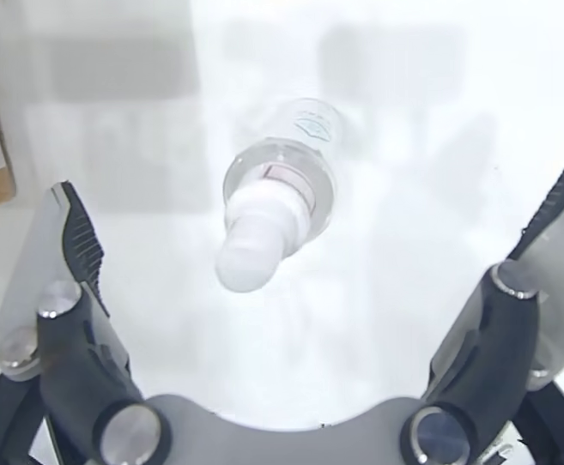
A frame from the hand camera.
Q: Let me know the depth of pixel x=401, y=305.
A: ~26.0 centimeters
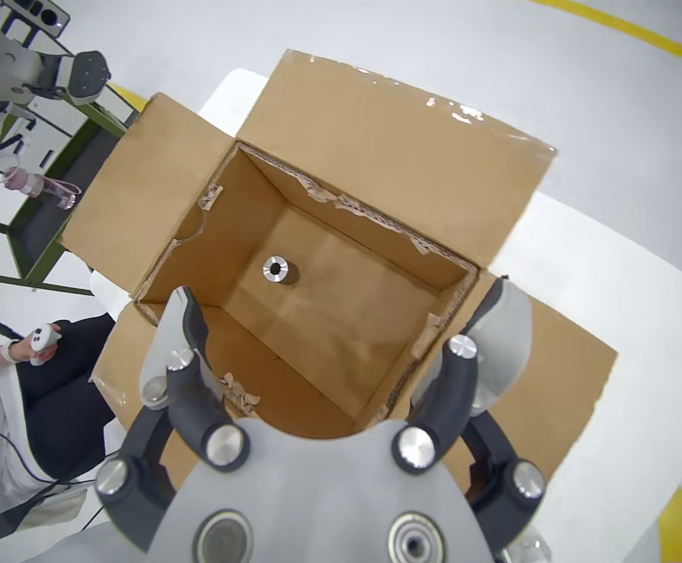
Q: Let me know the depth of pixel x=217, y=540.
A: ~4.3 centimeters
